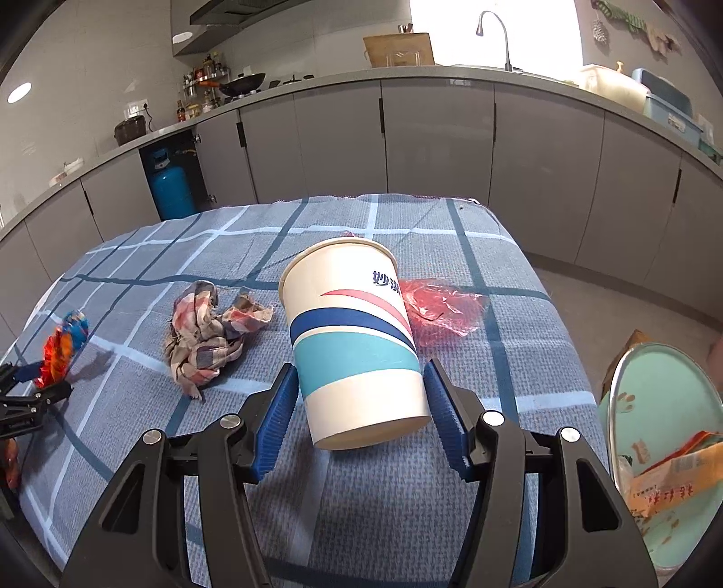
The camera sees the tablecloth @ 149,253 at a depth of 0.358 m.
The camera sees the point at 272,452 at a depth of 0.076 m.
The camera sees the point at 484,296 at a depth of 0.215 m.
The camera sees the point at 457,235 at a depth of 0.295 m.
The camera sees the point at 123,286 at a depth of 0.293 m.
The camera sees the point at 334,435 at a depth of 0.090 m.
